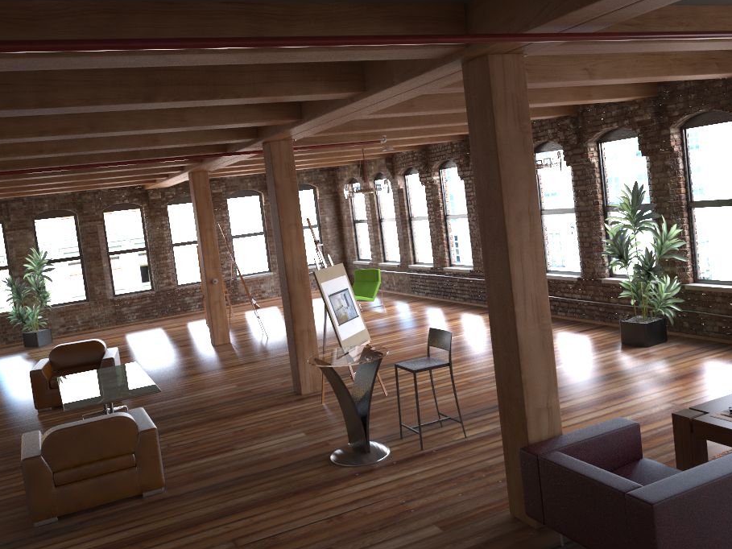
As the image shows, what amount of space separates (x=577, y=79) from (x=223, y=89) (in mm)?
3364

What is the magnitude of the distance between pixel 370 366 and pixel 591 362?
348 cm

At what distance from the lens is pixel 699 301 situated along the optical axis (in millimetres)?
9056

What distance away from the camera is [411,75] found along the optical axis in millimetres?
5002

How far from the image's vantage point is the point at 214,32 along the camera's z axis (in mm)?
3669

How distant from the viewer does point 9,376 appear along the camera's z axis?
12.1m

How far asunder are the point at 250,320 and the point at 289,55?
11.5 metres

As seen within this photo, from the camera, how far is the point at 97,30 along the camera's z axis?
3.42m

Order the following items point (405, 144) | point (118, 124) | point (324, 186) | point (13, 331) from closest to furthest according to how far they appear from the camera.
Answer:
point (118, 124)
point (405, 144)
point (13, 331)
point (324, 186)

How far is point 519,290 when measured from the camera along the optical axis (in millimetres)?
4585

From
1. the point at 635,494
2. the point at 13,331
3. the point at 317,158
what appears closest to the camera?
the point at 635,494

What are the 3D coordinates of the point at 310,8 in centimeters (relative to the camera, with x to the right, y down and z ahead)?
(-31, -147, 389)

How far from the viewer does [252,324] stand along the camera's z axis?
47.7 ft

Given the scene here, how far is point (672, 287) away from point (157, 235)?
1176 centimetres

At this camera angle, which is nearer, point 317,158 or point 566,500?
point 566,500

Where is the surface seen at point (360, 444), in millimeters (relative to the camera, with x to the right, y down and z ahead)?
(-50, 1502, 6364)

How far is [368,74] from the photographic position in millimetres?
5592

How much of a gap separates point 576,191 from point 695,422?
6.36m

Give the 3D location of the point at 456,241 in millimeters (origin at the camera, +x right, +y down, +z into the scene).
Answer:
(1798, -653, 14231)

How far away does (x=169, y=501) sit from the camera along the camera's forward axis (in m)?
5.94

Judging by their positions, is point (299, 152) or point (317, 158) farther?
point (317, 158)

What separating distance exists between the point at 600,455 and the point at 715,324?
5142 mm
